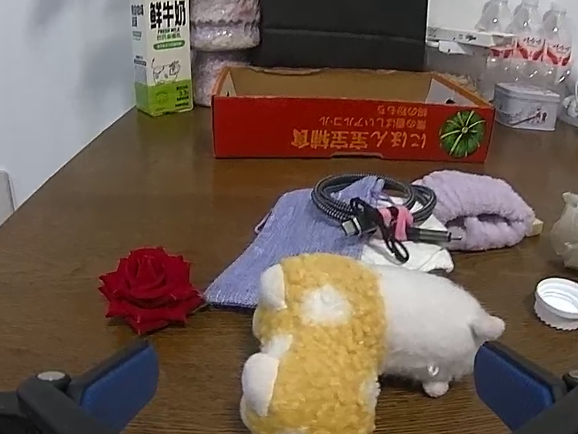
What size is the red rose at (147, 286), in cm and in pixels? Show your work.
Real span ~ 4.9 cm
Edge pixels: (136, 249), (161, 330)
Span in pixels = sqrt((161 - 136)**2 + (330 - 249)**2) = 85 px
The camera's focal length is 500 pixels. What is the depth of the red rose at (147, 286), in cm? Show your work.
Depth = focal length * real span / span in pixels = 500 * 4.9 / 85 = 28.8 cm
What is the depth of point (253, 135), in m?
0.534
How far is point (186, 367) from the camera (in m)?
0.253
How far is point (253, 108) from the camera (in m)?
0.519
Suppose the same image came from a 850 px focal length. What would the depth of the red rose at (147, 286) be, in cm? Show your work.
Depth = focal length * real span / span in pixels = 850 * 4.9 / 85 = 49.0 cm
